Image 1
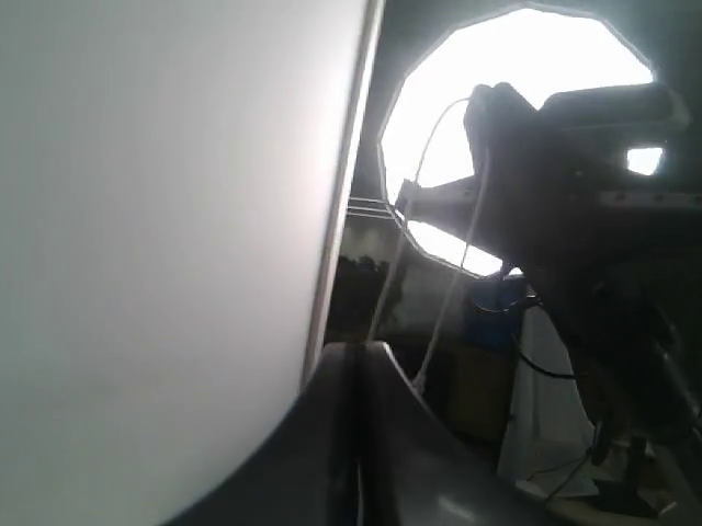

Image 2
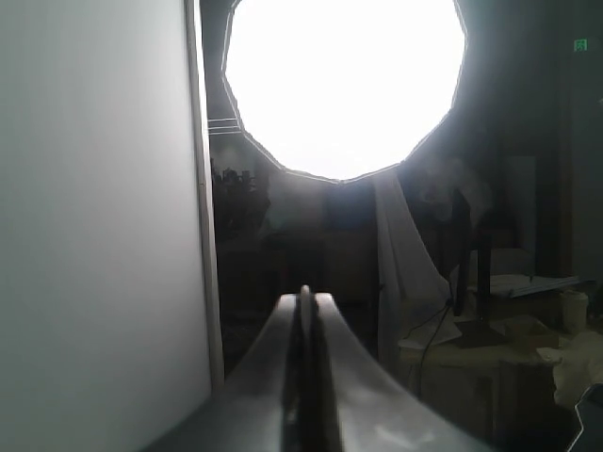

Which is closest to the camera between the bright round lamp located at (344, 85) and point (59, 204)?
point (59, 204)
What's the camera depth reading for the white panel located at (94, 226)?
0.93 m
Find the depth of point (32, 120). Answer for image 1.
0.65 m
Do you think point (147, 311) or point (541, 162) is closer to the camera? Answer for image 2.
point (147, 311)
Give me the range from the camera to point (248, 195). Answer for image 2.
3.17 m
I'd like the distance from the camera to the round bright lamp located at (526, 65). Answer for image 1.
1.83 m
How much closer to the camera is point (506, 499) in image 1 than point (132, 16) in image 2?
1.03 m
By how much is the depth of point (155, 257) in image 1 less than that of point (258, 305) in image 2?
2.29 m
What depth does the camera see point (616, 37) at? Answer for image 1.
1.71 m
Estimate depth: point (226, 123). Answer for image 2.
3.06 m
